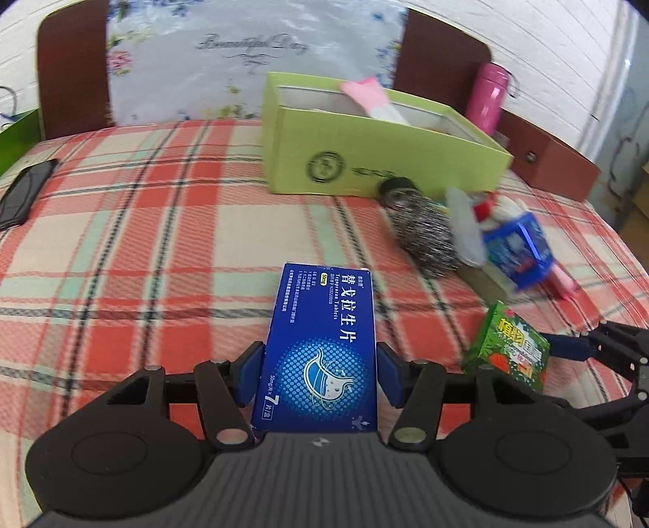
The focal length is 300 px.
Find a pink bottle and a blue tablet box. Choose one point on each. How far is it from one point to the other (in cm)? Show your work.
Pink bottle: at (490, 88), depth ≈ 41.5 cm
Blue tablet box: at (319, 369), depth ≈ 13.0 cm
Offset in the image plane ≈ 49.9 cm
Depth offset = 41.5 - 13.0 = 28.5 cm
Distance = sqrt(offset in the image plane^2 + depth offset^2) = sqrt(49.9^2 + 28.5^2) = 57.5 cm
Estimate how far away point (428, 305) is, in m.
0.21
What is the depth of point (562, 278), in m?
0.23
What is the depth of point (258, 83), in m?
0.41
